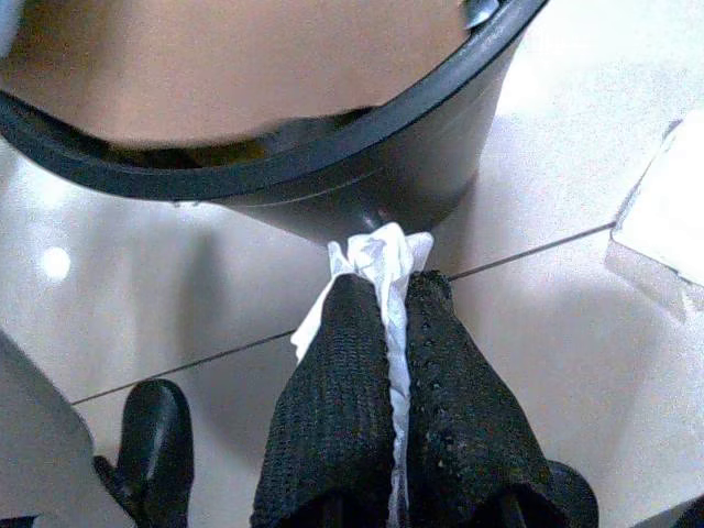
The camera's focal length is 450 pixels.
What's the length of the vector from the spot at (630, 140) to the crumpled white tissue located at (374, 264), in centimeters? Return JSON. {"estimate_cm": 39.5}
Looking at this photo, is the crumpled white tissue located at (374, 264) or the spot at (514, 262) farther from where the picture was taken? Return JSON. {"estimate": "spot at (514, 262)"}
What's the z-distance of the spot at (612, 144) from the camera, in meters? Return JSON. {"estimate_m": 0.394}
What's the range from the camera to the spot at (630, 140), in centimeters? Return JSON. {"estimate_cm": 38.9}
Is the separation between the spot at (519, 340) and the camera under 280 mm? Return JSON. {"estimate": false}
